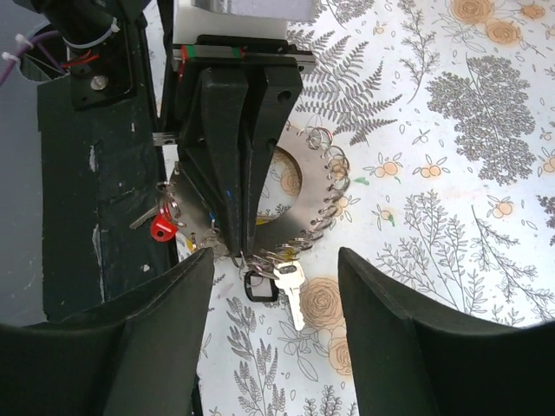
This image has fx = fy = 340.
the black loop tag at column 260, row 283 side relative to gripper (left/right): left
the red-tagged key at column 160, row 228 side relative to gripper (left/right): left
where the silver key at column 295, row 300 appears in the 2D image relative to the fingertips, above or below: below
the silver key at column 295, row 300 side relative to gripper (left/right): right
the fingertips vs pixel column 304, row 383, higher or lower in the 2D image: higher
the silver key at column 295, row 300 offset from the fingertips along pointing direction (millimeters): 34
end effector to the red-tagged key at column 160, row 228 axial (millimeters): 94
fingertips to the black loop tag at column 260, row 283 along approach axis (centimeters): 5
